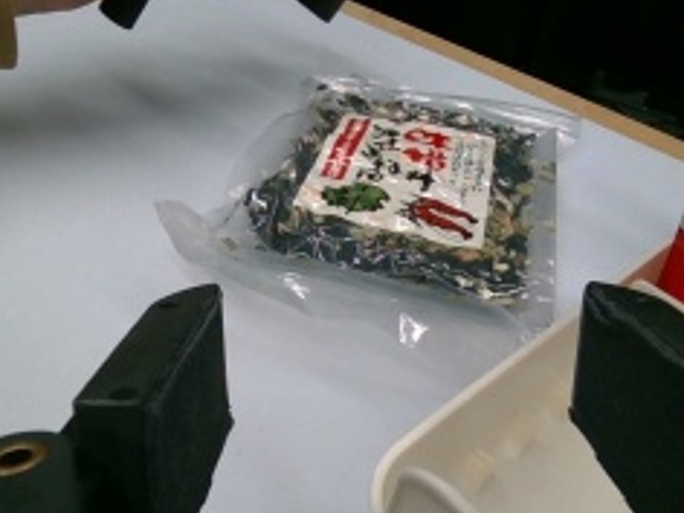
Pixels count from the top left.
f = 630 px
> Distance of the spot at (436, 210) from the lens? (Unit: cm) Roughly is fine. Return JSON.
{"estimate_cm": 34}
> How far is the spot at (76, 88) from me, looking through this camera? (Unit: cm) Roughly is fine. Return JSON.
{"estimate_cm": 45}
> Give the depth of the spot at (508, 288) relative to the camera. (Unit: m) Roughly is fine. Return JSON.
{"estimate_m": 0.30}
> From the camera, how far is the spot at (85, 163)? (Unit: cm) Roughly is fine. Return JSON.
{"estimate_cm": 38}
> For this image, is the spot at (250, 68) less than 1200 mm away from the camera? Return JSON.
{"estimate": true}
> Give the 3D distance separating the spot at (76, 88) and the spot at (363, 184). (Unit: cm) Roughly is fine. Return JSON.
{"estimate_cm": 24}
